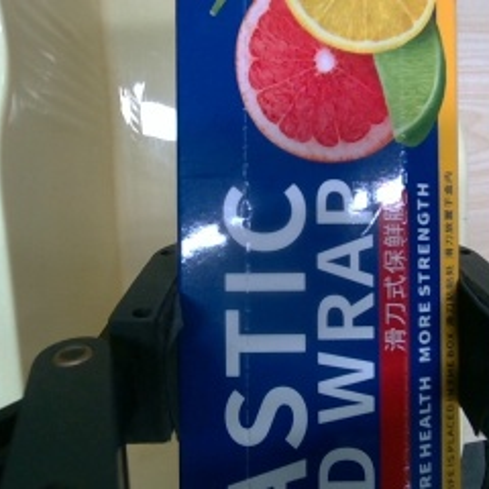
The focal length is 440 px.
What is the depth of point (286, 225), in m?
0.082
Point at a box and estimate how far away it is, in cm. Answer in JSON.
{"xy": [316, 253], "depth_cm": 8.2}
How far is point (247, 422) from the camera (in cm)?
8.1
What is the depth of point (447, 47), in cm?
8.3
